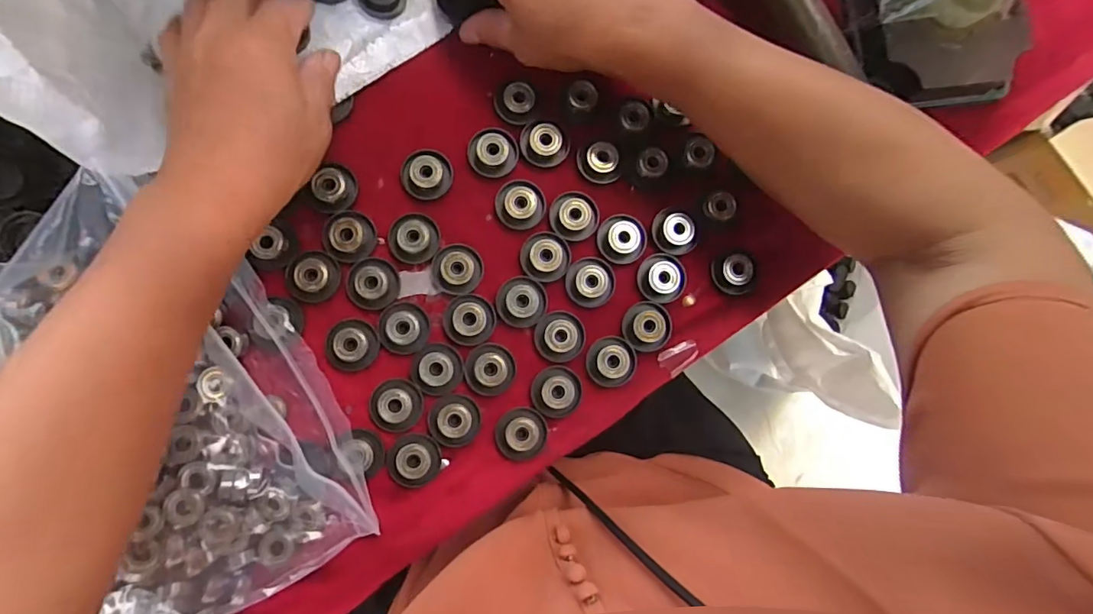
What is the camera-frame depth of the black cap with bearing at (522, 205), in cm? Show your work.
Edge pixels: (494, 205), (545, 205)
Real span across the view ≈ 3.3 cm
Span in pixels = 545 - 494 = 51 px
Focal length ≈ 510 px
Depth = focal length × real span / span in pixels = 510 × 3.3 / 51 = 33.0 cm
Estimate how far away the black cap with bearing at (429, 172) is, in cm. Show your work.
Edge pixels: (400, 175), (452, 175)
Real span across the view ≈ 3.4 cm
Span in pixels = 452 - 400 = 52 px
Depth = focal length × real span / span in pixels = 510 × 3.4 / 52 = 33.3 cm
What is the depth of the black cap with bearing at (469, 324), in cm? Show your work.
Edge pixels: (443, 320), (496, 320)
Real span across the view ≈ 3.4 cm
Span in pixels = 496 - 443 = 53 px
Depth = focal length × real span / span in pixels = 510 × 3.4 / 53 = 32.7 cm
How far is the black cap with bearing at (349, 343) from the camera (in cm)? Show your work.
Edge pixels: (325, 346), (379, 346)
Real span across the view ≈ 3.4 cm
Span in pixels = 379 - 325 = 54 px
Depth = focal length × real span / span in pixels = 510 × 3.4 / 54 = 32.1 cm
